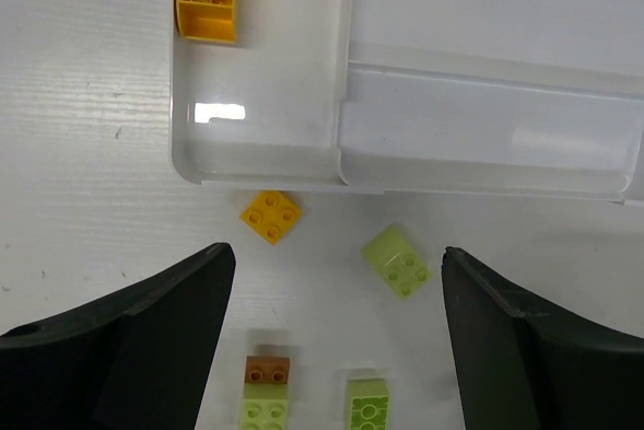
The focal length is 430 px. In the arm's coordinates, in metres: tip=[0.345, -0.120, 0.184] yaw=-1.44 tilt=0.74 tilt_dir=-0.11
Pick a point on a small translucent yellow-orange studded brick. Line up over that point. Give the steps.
Small translucent yellow-orange studded brick: at (273, 213)
Where the gripper would land: (293, 190)
Offset right in the picture ≈ -0.016 m
Offset up in the picture ≈ -0.013 m
Picture right, in the arm's axes = (cos(yaw), sin(yaw)) = (cos(-1.44), sin(-1.44)) = (0.130, -0.991)
Picture up, in the arm's axes = (-sin(yaw), cos(yaw)) = (0.991, 0.130)
Move = offset right * picture right + offset up * picture up = -0.016 * (0.130, -0.991) + (-0.013) * (0.991, 0.130) = (-0.015, 0.014) m
New position = tip + move = (0.345, -0.120) + (-0.015, 0.014) = (0.330, -0.106) m
Distance to move = sqrt((-0.015)^2 + 0.014^2) = 0.021 m
Lined up to begin with (within 0.02 m)? 0.021 >= 0.02, so no
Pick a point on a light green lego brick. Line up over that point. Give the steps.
Light green lego brick: at (389, 254)
Where the gripper would land: (293, 190)
Offset right in the picture ≈ 0.069 m
Offset up in the picture ≈ -0.047 m
Picture right, in the arm's axes = (cos(yaw), sin(yaw)) = (cos(-1.44), sin(-1.44)) = (0.130, -0.991)
Picture up, in the arm's axes = (-sin(yaw), cos(yaw)) = (0.991, 0.130)
Move = offset right * picture right + offset up * picture up = 0.069 * (0.130, -0.991) + (-0.047) * (0.991, 0.130) = (-0.038, -0.074) m
New position = tip + move = (0.345, -0.120) + (-0.038, -0.074) = (0.307, -0.194) m
Distance to move = sqrt((-0.038)^2 + (-0.074)^2) = 0.083 m
Lined up to begin with (within 0.02 m)? 0.083 >= 0.02, so no
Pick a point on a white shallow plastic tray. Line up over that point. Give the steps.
White shallow plastic tray: at (494, 66)
Where the gripper would land: (293, 190)
Offset right in the picture ≈ 0.150 m
Offset up in the picture ≈ 0.091 m
Picture right, in the arm's axes = (cos(yaw), sin(yaw)) = (cos(-1.44), sin(-1.44)) = (0.130, -0.991)
Picture up, in the arm's axes = (-sin(yaw), cos(yaw)) = (0.991, 0.130)
Move = offset right * picture right + offset up * picture up = 0.150 * (0.130, -0.991) + 0.091 * (0.991, 0.130) = (0.110, -0.137) m
New position = tip + move = (0.345, -0.120) + (0.110, -0.137) = (0.455, -0.257) m
Distance to move = sqrt(0.110^2 + (-0.137)^2) = 0.176 m
Lined up to begin with (within 0.02 m)? 0.176 >= 0.02, so no
